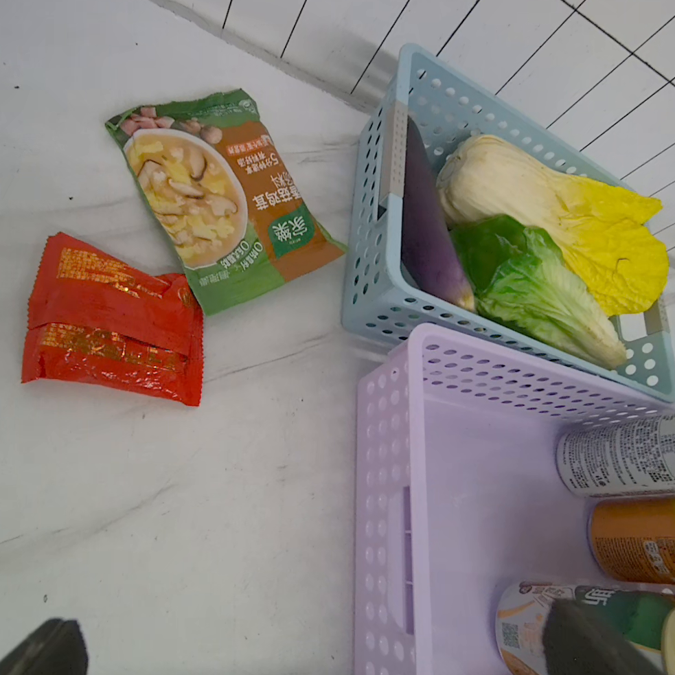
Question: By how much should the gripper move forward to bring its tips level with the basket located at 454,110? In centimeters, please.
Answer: 37.3 cm

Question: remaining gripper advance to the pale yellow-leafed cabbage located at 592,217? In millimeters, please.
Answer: 335 mm

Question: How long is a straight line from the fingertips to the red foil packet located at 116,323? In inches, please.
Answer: 7.9 in

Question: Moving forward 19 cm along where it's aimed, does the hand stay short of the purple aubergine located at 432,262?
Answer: yes

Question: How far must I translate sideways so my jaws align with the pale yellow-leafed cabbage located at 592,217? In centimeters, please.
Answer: right: 25.8 cm

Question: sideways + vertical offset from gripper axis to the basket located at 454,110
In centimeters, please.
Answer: right: 14.5 cm; up: 9.5 cm

